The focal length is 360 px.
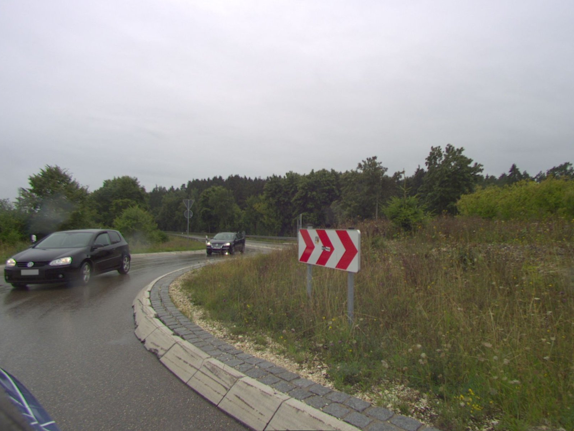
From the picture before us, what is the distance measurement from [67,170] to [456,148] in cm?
3779

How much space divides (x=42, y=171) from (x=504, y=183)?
2531 centimetres

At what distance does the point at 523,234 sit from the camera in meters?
7.09

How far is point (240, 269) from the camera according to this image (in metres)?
9.41

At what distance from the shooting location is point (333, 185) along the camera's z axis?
61.5m

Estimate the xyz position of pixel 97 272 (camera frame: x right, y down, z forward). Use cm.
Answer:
(-523, 154, 1014)

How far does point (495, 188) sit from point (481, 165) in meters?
31.0

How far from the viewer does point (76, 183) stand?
77.5ft

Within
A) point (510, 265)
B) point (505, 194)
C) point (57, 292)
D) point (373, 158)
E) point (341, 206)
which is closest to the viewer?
point (510, 265)

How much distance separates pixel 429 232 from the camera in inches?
298

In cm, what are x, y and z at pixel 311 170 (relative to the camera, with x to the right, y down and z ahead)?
(414, -729, 5937)

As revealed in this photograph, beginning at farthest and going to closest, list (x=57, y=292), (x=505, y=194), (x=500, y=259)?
(x=505, y=194)
(x=57, y=292)
(x=500, y=259)

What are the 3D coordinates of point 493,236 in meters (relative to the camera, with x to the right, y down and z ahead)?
(4.47, 0.44, 7.53)

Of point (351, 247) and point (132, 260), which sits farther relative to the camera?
point (132, 260)

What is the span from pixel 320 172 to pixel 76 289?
53.6m

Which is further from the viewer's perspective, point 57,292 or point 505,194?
point 505,194

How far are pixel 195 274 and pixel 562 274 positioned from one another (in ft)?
29.5

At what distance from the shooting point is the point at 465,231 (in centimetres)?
761

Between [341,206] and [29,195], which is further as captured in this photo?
[341,206]

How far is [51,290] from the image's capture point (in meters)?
9.00

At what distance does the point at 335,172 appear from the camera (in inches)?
2481

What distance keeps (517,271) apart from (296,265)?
4.25m

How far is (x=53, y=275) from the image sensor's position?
936cm
